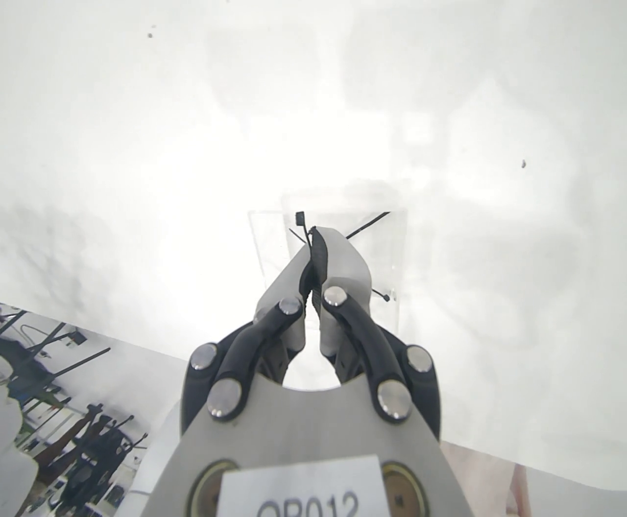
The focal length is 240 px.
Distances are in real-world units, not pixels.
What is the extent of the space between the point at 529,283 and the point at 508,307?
0.022 m

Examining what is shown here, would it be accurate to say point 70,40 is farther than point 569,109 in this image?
Yes

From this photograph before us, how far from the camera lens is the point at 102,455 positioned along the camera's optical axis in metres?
3.129

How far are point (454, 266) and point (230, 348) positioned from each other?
0.154 m

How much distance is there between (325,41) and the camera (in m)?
0.120

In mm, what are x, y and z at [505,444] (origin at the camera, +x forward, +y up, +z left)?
(215, -195, -186)

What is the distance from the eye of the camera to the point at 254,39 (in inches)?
5.02

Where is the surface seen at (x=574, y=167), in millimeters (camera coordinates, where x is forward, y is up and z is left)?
(115, 42, -135)

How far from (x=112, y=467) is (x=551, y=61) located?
5.629 metres

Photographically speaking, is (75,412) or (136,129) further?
(75,412)

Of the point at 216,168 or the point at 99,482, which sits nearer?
the point at 216,168

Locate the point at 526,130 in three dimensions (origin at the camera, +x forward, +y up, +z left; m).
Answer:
(0.115, 0.060, -0.109)

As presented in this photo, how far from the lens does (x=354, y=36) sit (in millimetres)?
116

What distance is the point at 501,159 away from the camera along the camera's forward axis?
0.402 feet

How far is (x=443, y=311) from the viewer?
6.86 inches

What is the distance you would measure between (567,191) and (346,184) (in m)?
0.121

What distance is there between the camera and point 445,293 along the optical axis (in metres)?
0.167

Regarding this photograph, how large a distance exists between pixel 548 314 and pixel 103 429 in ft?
18.318

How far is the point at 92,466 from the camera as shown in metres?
2.992

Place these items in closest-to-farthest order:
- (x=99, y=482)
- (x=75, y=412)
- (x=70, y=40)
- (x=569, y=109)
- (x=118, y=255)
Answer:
(x=569, y=109)
(x=70, y=40)
(x=118, y=255)
(x=99, y=482)
(x=75, y=412)

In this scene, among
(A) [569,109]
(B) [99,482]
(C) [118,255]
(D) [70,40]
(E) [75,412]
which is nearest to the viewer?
(A) [569,109]

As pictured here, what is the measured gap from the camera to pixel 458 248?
0.494ft

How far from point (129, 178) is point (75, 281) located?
0.770 ft
